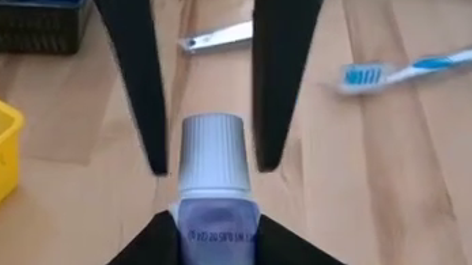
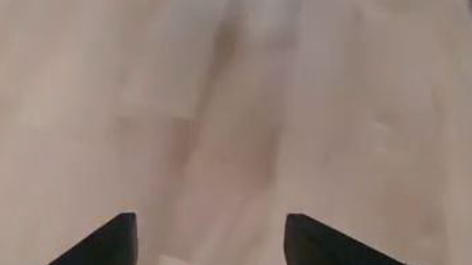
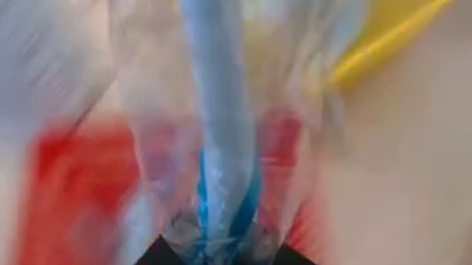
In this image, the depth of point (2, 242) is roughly 0.27 meters.
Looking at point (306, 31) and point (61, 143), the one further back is point (306, 31).
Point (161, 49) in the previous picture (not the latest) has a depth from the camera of 0.27 meters.
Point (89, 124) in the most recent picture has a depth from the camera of 0.31 meters.
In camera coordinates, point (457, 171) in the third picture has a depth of 0.28 meters.
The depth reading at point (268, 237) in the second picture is 0.22 meters.
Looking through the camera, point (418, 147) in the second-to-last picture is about 0.27 meters away.
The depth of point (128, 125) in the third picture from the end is 0.30 meters.
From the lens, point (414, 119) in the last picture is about 0.30 meters away.
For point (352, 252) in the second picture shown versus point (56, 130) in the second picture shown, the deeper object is point (56, 130) in the second picture shown.
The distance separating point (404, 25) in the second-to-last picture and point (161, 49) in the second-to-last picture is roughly 0.18 meters.
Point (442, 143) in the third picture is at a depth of 0.29 meters.
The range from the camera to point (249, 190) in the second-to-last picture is 0.23 meters.
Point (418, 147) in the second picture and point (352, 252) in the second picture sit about 0.21 meters from each other.
